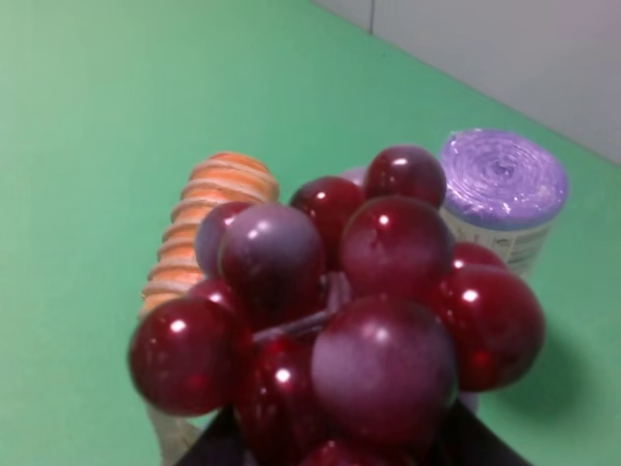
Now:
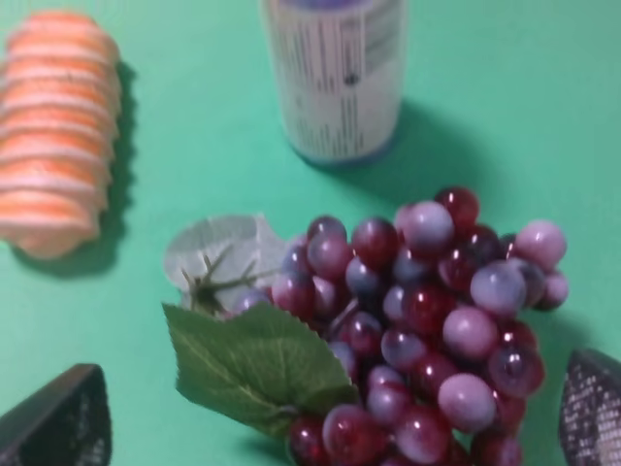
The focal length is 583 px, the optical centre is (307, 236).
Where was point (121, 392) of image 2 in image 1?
out of view
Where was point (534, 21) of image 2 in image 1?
out of view
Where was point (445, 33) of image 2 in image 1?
[565, 248]
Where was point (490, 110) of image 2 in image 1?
[598, 330]
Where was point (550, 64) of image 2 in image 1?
out of view
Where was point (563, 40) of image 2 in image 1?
out of view
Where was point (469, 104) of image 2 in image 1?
[578, 319]
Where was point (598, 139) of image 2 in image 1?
out of view
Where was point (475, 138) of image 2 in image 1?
[581, 353]
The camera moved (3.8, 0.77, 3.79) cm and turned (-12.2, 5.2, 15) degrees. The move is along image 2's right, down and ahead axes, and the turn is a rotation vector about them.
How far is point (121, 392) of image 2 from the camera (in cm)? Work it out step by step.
Match in image 1: out of view, so can't triangulate
Depth ≈ 26.5 cm
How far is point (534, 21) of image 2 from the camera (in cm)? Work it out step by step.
Match in image 1: out of view, so can't triangulate
Depth ≈ 35.9 cm
